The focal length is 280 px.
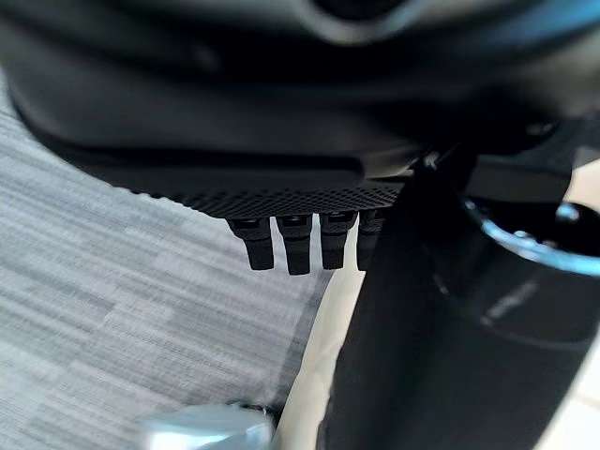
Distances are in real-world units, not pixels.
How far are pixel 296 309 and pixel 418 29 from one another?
758 mm

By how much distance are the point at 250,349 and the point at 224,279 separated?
188mm

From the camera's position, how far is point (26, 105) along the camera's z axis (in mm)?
52

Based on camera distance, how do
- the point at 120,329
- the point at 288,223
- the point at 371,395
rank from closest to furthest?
the point at 371,395 → the point at 288,223 → the point at 120,329

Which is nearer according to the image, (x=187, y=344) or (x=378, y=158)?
(x=378, y=158)

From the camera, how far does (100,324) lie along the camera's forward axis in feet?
2.223

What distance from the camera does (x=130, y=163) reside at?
6.1 cm

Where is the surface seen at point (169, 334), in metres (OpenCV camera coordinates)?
(-0.351, 0.237, 0.690)

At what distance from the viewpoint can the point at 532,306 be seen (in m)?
0.047

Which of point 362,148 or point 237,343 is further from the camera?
point 237,343

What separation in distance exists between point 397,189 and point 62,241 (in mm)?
918

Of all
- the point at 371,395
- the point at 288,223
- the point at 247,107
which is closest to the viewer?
the point at 247,107

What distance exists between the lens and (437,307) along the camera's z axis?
54mm

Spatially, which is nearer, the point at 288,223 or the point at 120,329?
the point at 288,223

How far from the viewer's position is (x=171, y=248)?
2.453 feet

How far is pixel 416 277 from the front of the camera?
0.058 metres

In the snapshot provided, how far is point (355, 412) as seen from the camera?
7.7 cm

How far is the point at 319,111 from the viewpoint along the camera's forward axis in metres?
0.051

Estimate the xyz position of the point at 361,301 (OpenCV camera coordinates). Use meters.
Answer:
(0.013, 0.018, 0.078)

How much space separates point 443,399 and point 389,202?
0.166 feet

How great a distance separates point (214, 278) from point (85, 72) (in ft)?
2.449

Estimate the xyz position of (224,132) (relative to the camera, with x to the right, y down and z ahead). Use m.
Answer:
(-0.017, -0.020, 0.055)

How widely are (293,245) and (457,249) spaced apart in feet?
0.333
